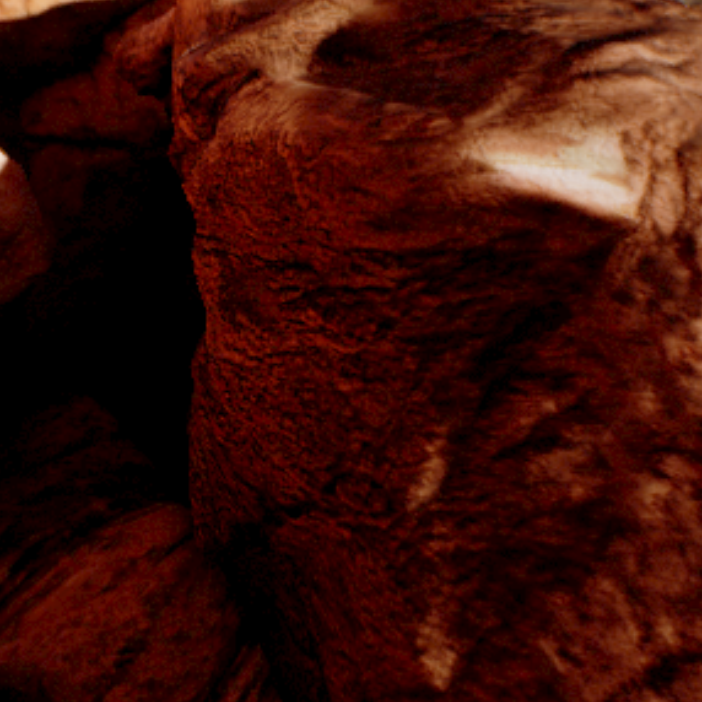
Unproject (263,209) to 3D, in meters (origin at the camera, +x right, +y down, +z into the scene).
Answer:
(-1.24, -1.93, 10.67)

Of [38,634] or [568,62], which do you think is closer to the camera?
[568,62]

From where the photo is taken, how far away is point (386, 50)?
12464mm

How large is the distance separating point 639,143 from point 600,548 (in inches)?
172

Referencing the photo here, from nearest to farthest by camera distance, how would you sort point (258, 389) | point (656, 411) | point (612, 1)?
point (656, 411)
point (258, 389)
point (612, 1)

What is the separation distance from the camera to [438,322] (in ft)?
30.5

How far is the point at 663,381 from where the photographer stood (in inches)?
329

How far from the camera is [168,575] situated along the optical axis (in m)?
14.5

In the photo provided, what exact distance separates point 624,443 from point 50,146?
2342 cm

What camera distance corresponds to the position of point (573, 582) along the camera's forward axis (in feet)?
29.3

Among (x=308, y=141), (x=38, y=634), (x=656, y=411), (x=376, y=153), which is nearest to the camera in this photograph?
(x=656, y=411)

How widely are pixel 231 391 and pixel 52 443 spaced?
8.44 m

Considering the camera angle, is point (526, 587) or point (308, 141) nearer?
point (526, 587)

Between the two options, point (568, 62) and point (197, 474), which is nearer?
point (568, 62)

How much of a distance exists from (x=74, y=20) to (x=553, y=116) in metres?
22.2

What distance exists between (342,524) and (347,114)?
527 cm

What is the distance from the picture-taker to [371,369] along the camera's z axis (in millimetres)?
9691

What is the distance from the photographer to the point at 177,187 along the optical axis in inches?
1137

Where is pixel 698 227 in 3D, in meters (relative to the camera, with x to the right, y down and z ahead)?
(3.43, -1.26, 8.46)

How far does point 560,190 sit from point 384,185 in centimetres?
188

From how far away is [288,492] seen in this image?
1082 cm

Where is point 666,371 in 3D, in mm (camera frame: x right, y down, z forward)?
(3073, 206, 8319)

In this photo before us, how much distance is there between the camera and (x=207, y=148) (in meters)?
11.9
